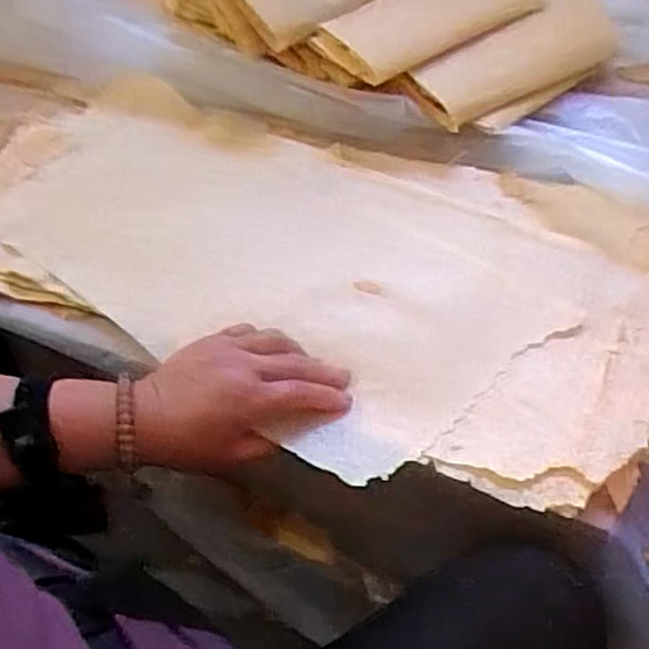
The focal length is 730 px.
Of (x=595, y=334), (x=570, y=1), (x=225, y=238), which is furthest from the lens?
(x=570, y=1)

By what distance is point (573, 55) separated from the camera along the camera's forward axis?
81.5 centimetres

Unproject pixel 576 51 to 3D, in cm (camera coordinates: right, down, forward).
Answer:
(28.0, -30.2, 81.6)

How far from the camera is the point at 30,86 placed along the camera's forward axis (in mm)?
822

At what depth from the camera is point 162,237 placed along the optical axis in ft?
2.18

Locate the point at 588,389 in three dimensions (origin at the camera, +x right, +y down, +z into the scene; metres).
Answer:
(0.206, 0.050, 0.553)

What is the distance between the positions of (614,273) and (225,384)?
1.188 feet

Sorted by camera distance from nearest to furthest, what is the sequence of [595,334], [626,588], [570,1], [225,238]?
[626,588] → [595,334] → [225,238] → [570,1]

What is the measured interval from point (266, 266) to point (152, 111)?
262 mm

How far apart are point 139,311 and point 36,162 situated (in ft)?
0.77

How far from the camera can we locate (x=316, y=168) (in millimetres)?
725

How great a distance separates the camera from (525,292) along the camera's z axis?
62.5cm

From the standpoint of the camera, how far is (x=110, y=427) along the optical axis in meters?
0.50

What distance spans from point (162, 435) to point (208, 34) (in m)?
0.50

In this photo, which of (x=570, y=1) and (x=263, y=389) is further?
(x=570, y=1)

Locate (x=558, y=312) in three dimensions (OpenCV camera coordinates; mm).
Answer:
(199, -10, 608)

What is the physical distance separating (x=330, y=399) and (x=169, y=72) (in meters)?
0.44

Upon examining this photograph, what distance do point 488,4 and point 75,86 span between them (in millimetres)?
462

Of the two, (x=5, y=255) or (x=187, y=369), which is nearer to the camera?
(x=187, y=369)

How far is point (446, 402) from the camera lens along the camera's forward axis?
1.812 ft

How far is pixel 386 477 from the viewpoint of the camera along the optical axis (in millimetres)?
502

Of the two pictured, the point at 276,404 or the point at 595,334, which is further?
the point at 595,334

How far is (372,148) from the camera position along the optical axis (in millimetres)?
746
